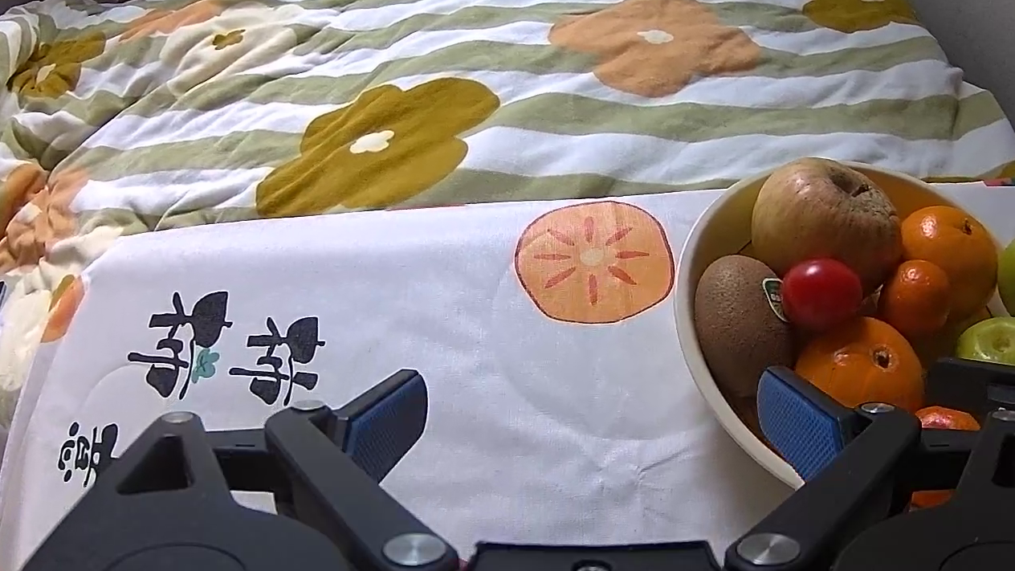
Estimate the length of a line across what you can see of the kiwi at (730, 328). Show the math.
True size ≈ 3.4 cm
Opposite edges: (698, 338), (778, 315)
Size in the image = √((778 − 698)² + (338 − 315)²) = 83 px
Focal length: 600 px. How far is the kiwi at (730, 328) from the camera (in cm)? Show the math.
Depth = focal length × true size / size in the image = 600 × 3.4 / 83 = 24.6 cm
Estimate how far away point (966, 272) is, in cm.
24.2
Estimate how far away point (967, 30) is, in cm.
91.5
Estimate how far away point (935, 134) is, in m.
0.660
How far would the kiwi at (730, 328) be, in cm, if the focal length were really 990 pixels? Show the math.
Depth = focal length × true size / size in the image = 990 × 3.4 / 83 = 40.6 cm
